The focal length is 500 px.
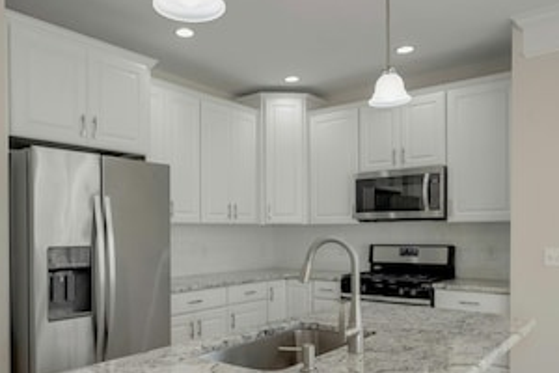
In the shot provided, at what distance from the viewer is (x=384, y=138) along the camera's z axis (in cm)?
427

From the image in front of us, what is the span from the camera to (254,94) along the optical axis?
4835 millimetres

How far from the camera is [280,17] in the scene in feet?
10.6

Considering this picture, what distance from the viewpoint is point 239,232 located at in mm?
4882

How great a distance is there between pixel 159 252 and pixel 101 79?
3.54ft

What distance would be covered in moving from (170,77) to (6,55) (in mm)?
1871

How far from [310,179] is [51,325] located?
283cm

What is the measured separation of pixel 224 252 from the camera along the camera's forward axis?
4.70 metres

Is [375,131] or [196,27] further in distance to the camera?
[375,131]

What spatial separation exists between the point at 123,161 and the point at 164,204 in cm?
36

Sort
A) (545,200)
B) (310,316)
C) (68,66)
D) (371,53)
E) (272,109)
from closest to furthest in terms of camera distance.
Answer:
(310,316) < (68,66) < (545,200) < (371,53) < (272,109)

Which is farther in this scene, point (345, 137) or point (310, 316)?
point (345, 137)

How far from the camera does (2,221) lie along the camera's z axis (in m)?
2.35

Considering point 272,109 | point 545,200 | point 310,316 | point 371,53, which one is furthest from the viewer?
point 272,109

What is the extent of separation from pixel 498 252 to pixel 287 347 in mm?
2798

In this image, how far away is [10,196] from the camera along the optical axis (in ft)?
7.88

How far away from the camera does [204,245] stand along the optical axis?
4.49 m

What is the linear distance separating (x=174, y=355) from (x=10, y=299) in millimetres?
1259

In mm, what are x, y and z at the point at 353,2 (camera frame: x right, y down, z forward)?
(407, -1044, 3067)

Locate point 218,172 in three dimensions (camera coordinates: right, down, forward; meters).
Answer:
(-0.53, -0.10, 4.23)

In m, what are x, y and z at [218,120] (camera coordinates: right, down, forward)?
(-0.54, -0.54, 4.28)

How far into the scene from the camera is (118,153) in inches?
121
